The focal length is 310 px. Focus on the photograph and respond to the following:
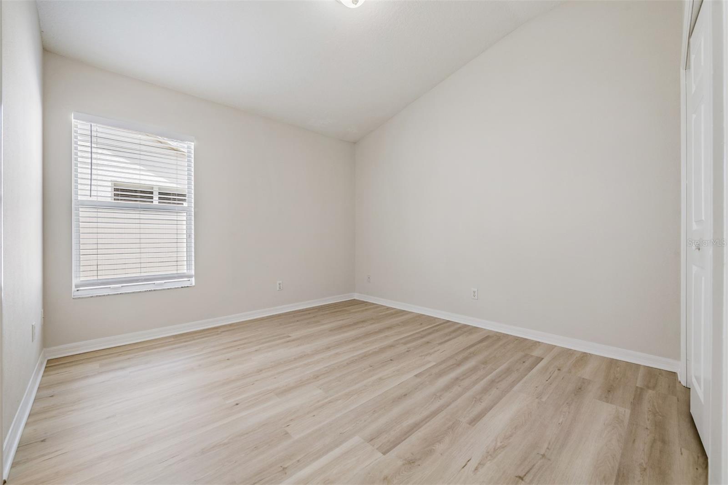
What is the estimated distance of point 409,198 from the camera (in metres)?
4.33

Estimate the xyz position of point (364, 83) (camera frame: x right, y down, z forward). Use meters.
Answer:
(0.01, -1.86, 3.65)

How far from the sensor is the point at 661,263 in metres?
2.50

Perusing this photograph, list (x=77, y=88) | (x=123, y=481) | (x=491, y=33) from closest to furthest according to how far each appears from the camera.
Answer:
1. (x=123, y=481)
2. (x=77, y=88)
3. (x=491, y=33)

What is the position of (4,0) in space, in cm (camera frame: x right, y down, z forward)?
(-165, -111, 144)

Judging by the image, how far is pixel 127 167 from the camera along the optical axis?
3.06 m

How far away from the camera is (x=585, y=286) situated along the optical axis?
112 inches

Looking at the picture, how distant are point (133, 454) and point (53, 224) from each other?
87.9 inches

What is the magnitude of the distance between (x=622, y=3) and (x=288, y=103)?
3313mm

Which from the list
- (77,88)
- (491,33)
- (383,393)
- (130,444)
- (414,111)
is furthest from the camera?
(414,111)

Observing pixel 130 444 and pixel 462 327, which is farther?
pixel 462 327

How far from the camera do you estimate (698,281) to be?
5.54 ft

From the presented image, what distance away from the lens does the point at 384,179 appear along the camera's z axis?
4668mm

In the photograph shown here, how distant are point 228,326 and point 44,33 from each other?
2936 millimetres

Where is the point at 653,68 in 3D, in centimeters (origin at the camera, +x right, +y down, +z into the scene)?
(233, -140, 252)

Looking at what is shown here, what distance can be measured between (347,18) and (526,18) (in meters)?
1.83

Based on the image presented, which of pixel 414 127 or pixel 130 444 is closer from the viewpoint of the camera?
pixel 130 444

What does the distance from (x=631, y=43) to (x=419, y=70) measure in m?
1.92

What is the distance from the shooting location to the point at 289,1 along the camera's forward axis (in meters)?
2.48

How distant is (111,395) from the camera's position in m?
2.03

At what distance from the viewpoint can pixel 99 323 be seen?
283 cm

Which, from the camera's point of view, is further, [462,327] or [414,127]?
[414,127]

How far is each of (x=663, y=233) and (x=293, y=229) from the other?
383cm
